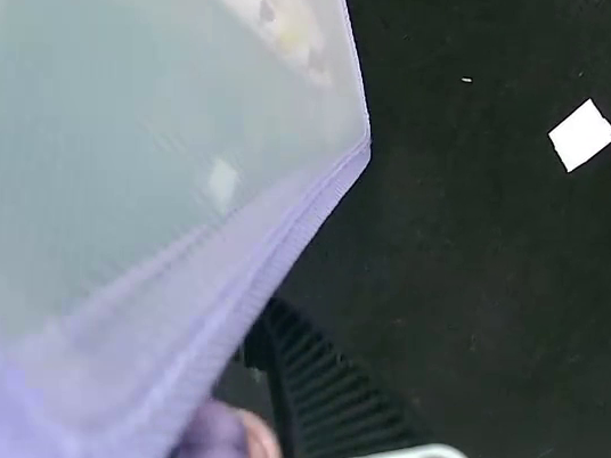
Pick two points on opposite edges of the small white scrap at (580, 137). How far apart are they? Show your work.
True size: about 2.2 cm
Edge pixels: (565, 118), (594, 155)
Apparent size = sqrt((594 - 565)^2 + (155 - 118)^2) = 47 px
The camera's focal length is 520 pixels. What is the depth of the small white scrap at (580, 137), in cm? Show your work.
Depth = focal length * true size / apparent size = 520 * 2.2 / 47 = 24.3 cm
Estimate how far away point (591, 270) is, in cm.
24.8
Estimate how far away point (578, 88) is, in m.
0.226
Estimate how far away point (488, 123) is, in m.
0.230
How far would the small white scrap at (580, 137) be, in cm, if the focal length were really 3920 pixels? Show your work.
Depth = focal length * true size / apparent size = 3920 * 2.2 / 47 = 183.5 cm
